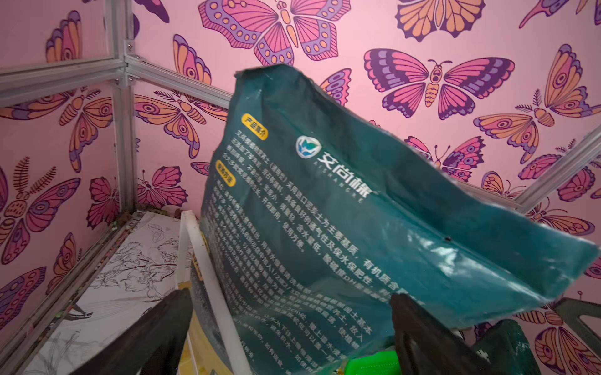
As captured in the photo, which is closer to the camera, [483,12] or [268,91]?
[268,91]

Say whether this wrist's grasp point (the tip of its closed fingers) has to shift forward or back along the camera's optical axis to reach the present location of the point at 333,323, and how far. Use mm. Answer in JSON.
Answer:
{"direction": "forward", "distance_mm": 46}

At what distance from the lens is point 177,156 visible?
57.7 cm

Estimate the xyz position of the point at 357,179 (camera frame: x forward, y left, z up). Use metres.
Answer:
(0.133, -0.042, 0.003)

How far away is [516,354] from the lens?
33.2 cm

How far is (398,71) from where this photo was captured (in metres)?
0.492

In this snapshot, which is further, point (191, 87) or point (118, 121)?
point (118, 121)

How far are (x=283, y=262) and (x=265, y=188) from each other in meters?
0.053

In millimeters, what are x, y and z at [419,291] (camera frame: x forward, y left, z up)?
(116, -71, -56)

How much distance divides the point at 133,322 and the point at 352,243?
1.762 ft

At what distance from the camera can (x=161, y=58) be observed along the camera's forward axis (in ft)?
1.477

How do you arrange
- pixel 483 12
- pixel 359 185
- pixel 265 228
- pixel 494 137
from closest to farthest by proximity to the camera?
pixel 359 185 < pixel 265 228 < pixel 483 12 < pixel 494 137

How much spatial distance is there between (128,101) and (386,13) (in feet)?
1.967

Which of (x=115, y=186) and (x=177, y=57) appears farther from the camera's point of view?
(x=115, y=186)

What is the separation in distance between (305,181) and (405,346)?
9.5 centimetres

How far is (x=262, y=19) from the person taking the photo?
1.411 ft

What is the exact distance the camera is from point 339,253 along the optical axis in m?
0.133

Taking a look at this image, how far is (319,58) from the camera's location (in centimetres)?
47.2

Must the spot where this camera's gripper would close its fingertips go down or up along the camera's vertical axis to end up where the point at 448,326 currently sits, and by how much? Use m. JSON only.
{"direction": "down", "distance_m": 0.021}

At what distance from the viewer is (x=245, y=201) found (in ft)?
0.569

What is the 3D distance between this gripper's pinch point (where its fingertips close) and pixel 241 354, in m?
0.104

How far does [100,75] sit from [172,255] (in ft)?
1.366

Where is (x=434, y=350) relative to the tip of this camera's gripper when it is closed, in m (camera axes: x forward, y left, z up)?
(-0.026, -0.047, -0.001)

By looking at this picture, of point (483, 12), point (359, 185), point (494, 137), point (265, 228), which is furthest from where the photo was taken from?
point (494, 137)

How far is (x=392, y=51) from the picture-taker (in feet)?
1.547

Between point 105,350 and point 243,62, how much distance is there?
50.3 centimetres

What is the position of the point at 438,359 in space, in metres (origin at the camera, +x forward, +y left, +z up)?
(0.068, -0.048, -0.054)
